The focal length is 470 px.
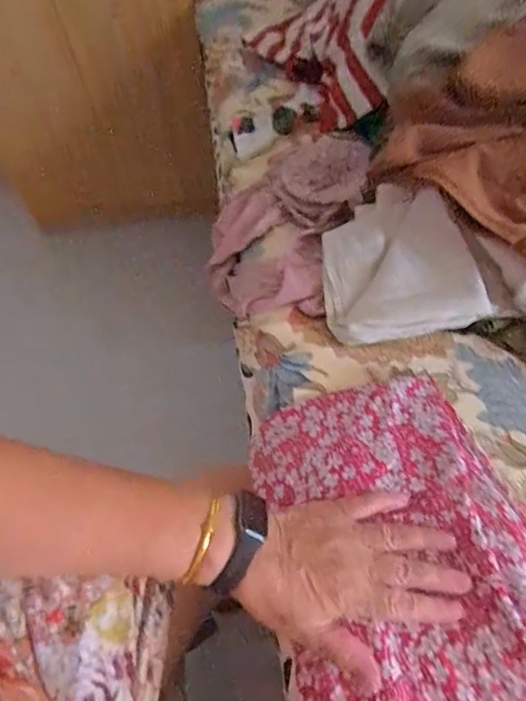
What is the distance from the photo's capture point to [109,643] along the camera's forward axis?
1.264 ft

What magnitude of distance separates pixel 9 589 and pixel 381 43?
758mm

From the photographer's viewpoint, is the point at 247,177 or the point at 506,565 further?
the point at 247,177

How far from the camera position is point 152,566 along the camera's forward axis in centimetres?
32.0

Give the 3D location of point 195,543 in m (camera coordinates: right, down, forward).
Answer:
(-0.047, 0.134, 0.327)

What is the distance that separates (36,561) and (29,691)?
0.132m

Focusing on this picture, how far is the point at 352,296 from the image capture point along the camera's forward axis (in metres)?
0.496

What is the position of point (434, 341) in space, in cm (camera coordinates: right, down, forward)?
(17.8, -0.9, 48.6)

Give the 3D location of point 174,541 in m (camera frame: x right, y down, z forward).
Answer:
(-0.061, 0.132, 0.324)

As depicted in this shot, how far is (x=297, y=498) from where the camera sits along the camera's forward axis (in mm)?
401

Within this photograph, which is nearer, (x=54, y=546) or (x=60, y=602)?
(x=54, y=546)

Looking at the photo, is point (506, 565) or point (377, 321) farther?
point (377, 321)

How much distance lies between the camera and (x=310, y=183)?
60.7cm

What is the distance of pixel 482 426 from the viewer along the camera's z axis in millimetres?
431

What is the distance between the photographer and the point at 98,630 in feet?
1.275

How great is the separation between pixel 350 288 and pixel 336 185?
0.594 feet

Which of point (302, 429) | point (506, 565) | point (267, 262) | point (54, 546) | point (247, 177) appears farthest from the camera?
point (247, 177)

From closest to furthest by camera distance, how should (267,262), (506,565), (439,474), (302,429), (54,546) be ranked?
(54,546), (506,565), (439,474), (302,429), (267,262)

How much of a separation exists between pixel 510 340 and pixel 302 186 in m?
0.312

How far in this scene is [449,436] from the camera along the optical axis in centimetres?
40.0

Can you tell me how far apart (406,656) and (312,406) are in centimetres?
20.7

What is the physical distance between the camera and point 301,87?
764mm
